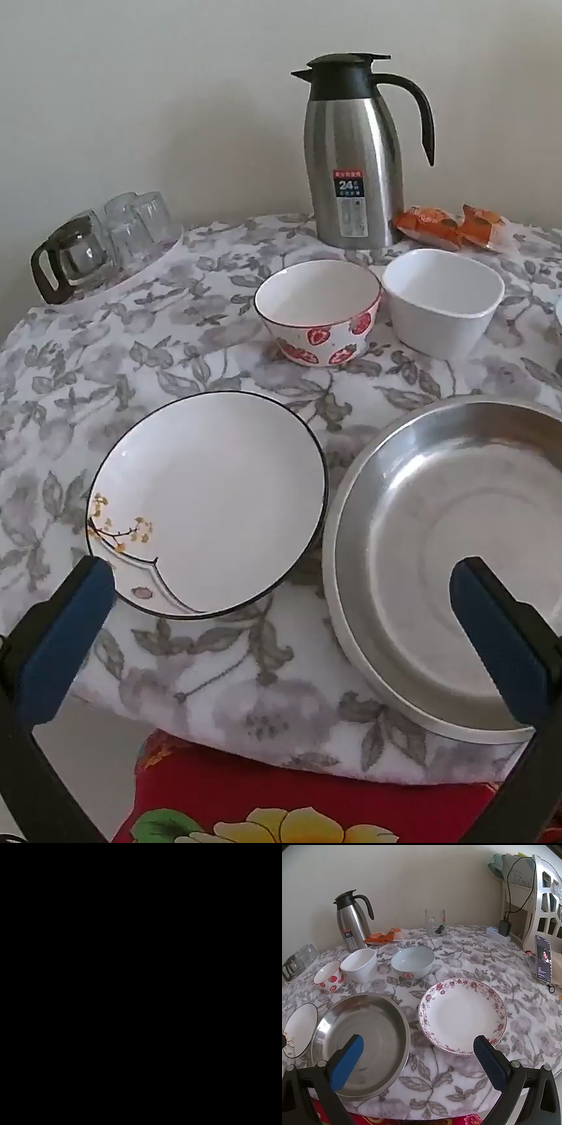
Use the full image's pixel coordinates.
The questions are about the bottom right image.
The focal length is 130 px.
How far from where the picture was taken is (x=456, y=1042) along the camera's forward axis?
0.224 m

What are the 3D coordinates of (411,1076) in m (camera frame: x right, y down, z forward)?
(-0.017, 0.154, 0.186)

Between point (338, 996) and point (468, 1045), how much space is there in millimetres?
368

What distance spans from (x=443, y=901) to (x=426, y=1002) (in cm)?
55.2

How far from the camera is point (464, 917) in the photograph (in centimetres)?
62.1

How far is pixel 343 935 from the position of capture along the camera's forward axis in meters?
0.468

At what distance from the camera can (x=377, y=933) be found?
53.0 centimetres

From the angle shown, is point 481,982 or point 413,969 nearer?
point 481,982

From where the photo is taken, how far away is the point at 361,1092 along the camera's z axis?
0.147m

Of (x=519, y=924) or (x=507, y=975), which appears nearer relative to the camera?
(x=507, y=975)

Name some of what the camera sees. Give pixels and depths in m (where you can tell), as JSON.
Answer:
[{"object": "rose-rimmed plate", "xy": [462, 1015], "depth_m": 0.264}, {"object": "plain white bowl", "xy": [360, 966]}, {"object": "strawberry bowl", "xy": [330, 979], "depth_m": 0.319}, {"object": "steel pan", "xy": [365, 1038]}, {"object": "pale blue bowl", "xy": [413, 962], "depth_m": 0.373}]

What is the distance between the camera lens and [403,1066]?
0.569ft

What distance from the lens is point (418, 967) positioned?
0.366 meters

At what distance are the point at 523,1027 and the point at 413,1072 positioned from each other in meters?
0.248

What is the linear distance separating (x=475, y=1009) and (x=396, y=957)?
0.796ft

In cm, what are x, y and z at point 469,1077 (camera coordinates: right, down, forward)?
(8.2, 15.4, 17.4)

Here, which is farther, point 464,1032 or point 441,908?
point 441,908

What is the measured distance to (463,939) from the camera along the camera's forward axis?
1.641 feet
